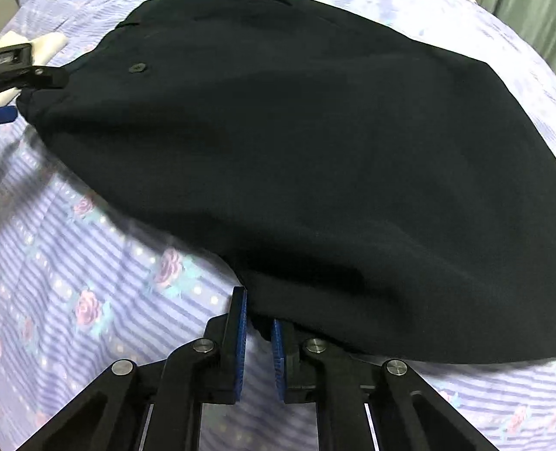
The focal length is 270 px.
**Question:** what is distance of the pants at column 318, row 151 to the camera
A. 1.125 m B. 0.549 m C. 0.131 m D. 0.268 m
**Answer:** C. 0.131 m

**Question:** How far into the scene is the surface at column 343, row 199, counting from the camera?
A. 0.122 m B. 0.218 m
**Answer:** A. 0.122 m

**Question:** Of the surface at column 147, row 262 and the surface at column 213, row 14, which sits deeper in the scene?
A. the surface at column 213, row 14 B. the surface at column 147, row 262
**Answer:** A. the surface at column 213, row 14

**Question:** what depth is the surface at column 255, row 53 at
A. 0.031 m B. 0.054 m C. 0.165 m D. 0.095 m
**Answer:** C. 0.165 m

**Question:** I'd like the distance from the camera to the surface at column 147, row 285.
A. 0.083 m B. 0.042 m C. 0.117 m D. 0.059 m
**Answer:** C. 0.117 m

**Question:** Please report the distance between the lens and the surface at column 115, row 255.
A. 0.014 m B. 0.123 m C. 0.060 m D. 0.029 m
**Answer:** B. 0.123 m

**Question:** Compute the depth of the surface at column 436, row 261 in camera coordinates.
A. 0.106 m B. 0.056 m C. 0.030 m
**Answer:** A. 0.106 m

